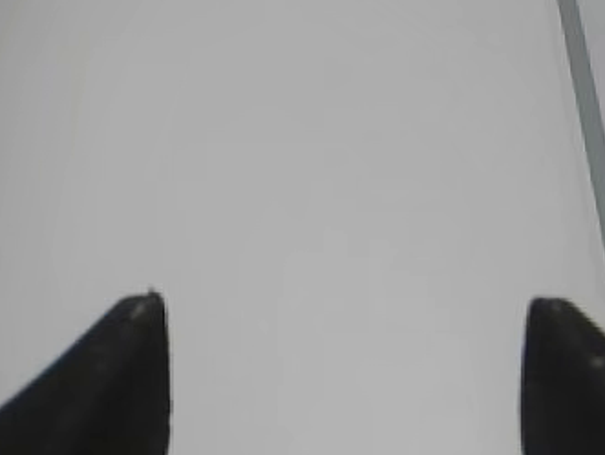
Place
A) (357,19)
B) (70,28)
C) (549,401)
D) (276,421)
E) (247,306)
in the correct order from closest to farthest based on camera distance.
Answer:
1. (549,401)
2. (276,421)
3. (247,306)
4. (357,19)
5. (70,28)

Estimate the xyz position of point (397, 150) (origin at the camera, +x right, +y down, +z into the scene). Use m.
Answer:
(0.045, -0.036, 0.418)

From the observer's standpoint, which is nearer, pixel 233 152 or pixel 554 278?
pixel 554 278

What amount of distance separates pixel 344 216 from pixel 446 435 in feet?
0.35

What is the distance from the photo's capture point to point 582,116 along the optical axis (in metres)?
0.41

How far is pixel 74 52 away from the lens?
0.50 meters

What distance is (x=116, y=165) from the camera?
44.9cm

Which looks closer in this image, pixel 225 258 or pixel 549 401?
pixel 549 401

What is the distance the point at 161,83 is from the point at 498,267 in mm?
207

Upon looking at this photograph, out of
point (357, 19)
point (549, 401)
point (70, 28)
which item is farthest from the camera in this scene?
point (70, 28)

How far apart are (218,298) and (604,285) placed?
161 millimetres

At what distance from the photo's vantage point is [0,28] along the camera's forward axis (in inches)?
20.77

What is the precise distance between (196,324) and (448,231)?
11.5 centimetres

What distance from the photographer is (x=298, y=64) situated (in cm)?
46.1

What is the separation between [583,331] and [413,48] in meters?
0.36

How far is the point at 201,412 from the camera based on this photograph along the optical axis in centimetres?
36.9

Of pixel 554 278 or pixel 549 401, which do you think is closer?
pixel 549 401

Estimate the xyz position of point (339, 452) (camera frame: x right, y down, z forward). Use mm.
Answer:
(14, 83, 348)

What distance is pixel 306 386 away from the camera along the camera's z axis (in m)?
0.36

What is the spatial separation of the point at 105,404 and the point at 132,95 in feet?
1.29

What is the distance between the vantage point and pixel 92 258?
1.380 ft

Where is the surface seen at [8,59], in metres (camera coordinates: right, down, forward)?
(-0.168, -0.096, 0.511)

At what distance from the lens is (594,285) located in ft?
1.19
